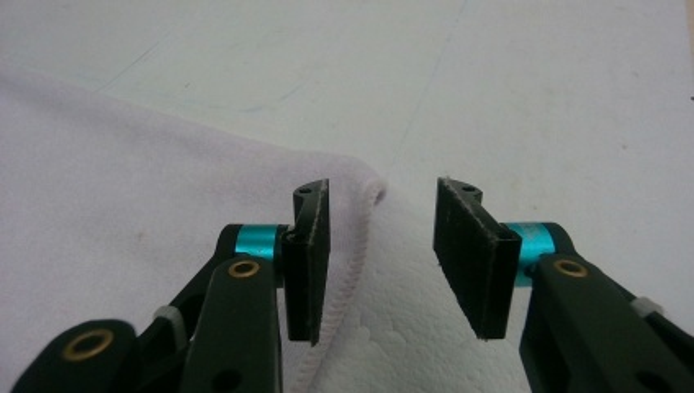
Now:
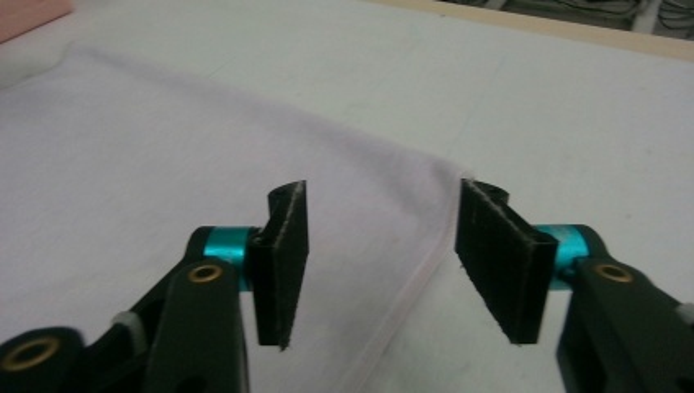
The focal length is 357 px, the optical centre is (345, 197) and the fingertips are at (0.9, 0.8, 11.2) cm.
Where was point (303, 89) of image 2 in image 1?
[250, 56]
